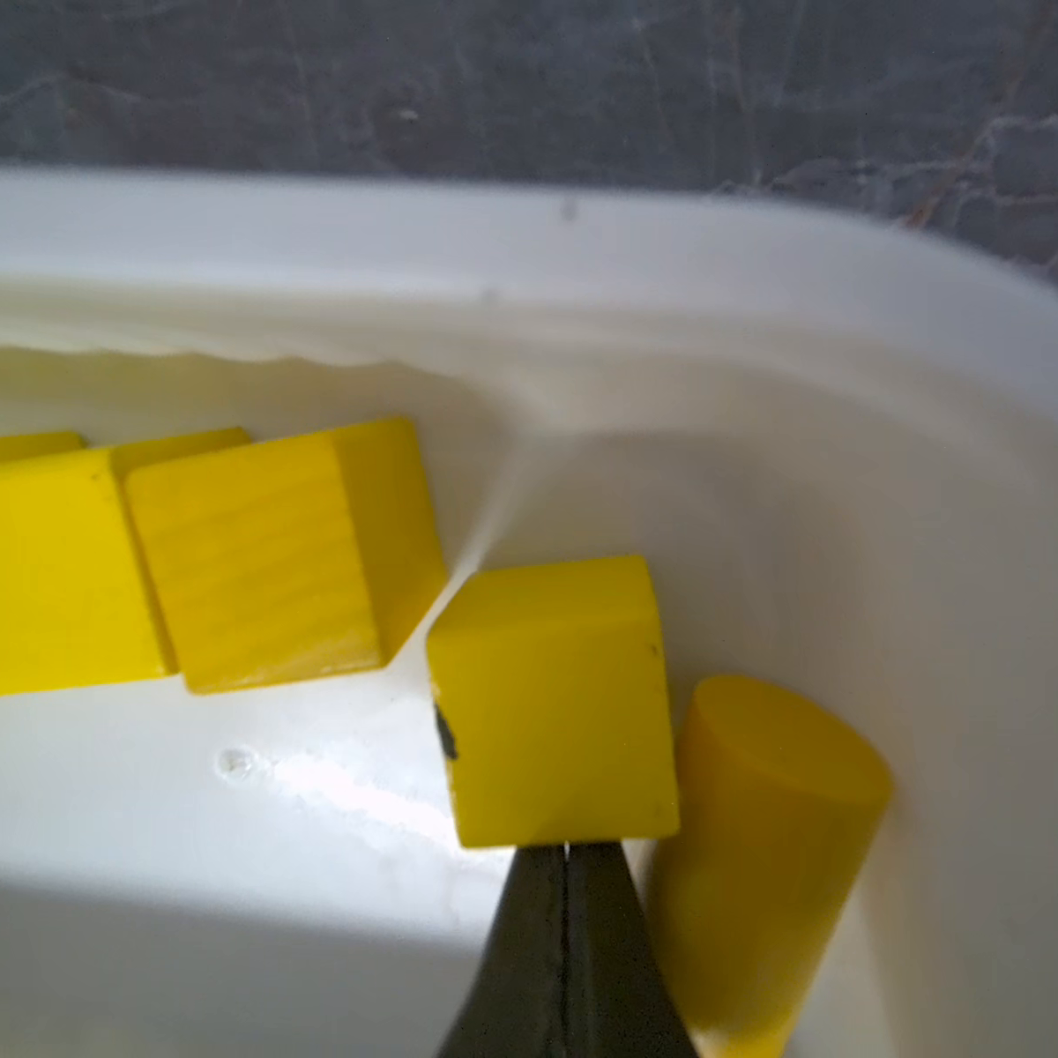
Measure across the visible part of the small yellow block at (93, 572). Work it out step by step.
Real span ≈ 2.9 cm
Edge pixels: (76, 451), (109, 683)
Span in the image = √((109 − 76)² + (683 − 451)²) = 234 px
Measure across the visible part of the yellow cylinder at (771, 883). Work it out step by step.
Real span ≈ 2.8 cm
Edge pixels: (662, 842), (840, 910)
Span in the image = √((840 − 662)² + (910 − 842)²) = 191 px
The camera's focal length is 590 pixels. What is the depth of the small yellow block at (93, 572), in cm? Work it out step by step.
Distance from the camera = focal length × real span / span in the image = 590 × 2.9 / 234 = 7.3 cm
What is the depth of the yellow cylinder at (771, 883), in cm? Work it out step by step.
Distance from the camera = focal length × real span / span in the image = 590 × 2.8 / 191 = 8.6 cm
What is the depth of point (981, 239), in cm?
9.2
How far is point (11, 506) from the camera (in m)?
0.078
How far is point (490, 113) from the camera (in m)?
0.094
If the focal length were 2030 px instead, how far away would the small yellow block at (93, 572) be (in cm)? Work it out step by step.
Distance from the camera = focal length × real span / span in the image = 2030 × 2.9 / 234 = 25.2 cm
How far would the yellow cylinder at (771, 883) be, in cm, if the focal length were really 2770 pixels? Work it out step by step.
Distance from the camera = focal length × real span / span in the image = 2770 × 2.8 / 191 = 40.6 cm
